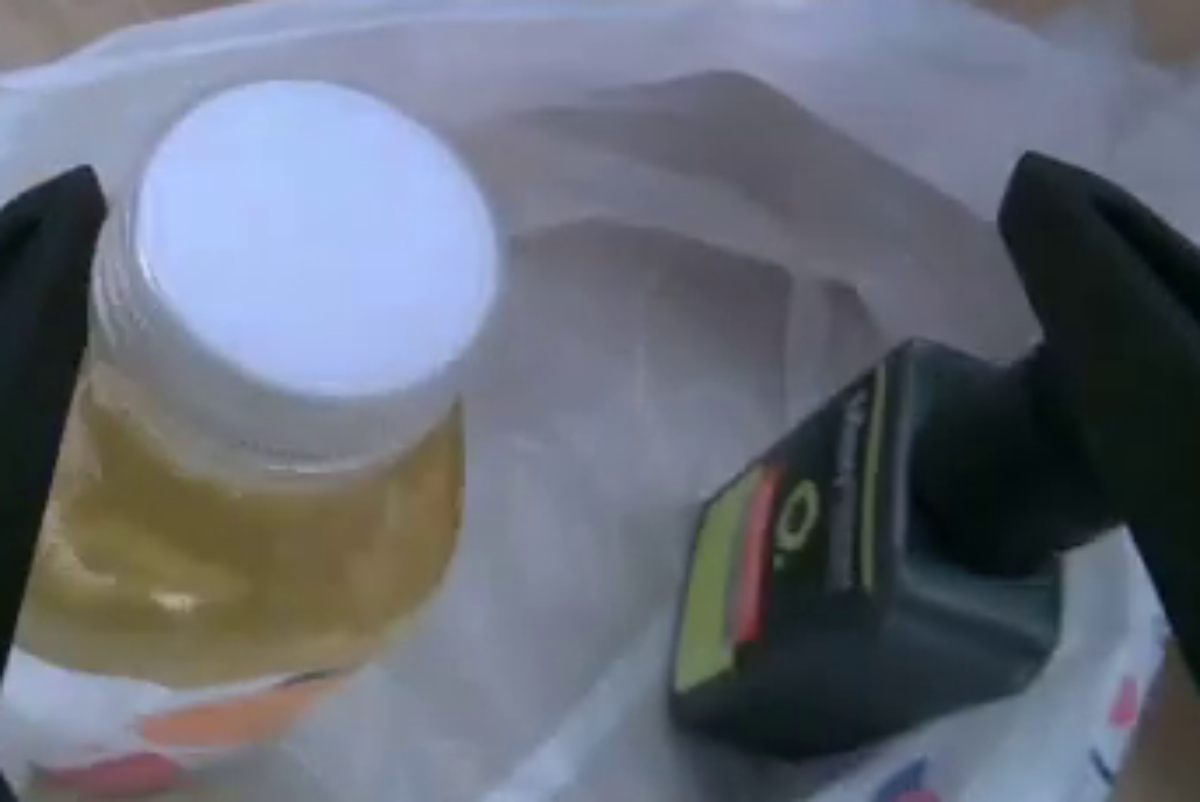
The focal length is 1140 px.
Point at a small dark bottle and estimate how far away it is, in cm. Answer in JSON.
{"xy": [872, 590], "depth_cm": 19.2}
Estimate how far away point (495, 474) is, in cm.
28.7
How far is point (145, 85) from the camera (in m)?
0.200
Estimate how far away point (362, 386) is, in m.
0.135
